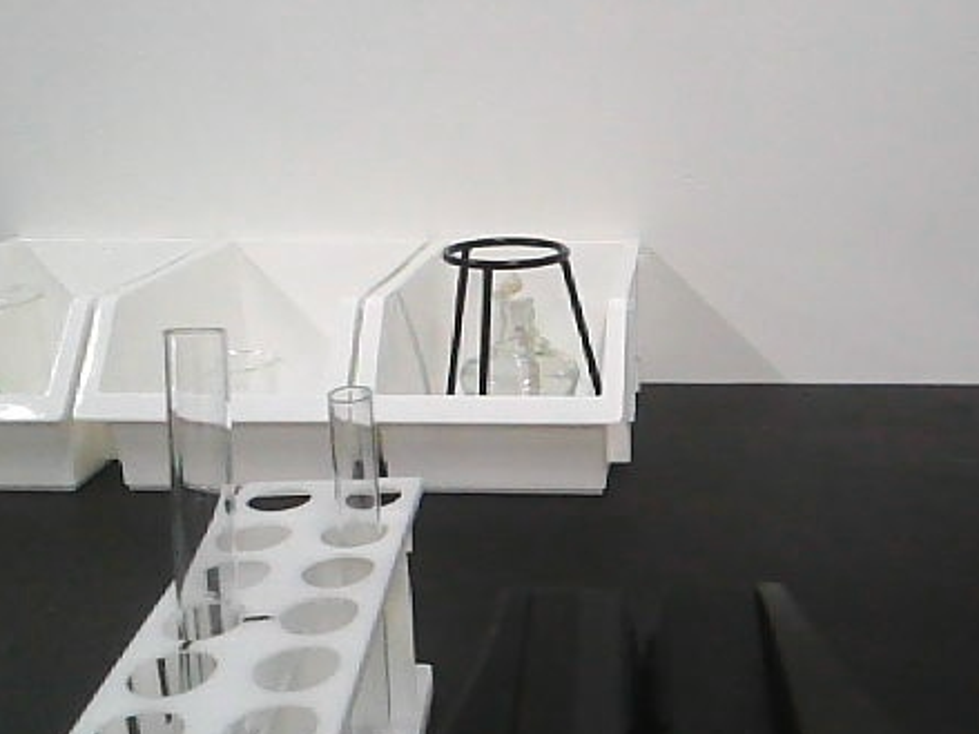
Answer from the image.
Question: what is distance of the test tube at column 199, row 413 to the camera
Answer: It's about 0.325 m away.

